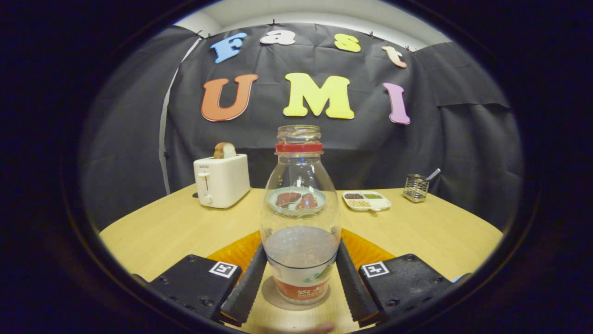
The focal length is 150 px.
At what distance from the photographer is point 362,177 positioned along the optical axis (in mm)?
699

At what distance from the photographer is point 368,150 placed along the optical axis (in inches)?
26.69

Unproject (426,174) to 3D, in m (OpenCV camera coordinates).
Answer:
(0.797, 0.014, 0.728)

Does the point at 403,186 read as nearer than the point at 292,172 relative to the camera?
No

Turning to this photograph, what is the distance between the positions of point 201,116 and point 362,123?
0.806 metres

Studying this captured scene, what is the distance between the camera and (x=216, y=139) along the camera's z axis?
621 mm

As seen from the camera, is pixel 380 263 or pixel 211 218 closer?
pixel 380 263

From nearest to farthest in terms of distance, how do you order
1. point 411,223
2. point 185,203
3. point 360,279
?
point 360,279 → point 411,223 → point 185,203

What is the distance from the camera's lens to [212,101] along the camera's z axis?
59.0cm

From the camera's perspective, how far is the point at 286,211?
0.309 feet

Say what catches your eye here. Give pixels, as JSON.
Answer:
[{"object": "wooden worktop", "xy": [445, 232]}, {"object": "round pale coaster", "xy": [273, 297]}]

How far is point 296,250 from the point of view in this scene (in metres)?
0.091

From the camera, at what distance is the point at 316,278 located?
0.098m

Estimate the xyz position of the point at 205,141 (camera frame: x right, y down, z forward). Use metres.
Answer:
(-0.464, -0.175, 0.617)

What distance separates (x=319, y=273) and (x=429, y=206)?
518 millimetres

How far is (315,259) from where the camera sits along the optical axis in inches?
3.65

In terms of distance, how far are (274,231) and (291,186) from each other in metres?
0.038

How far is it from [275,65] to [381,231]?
35.35 inches
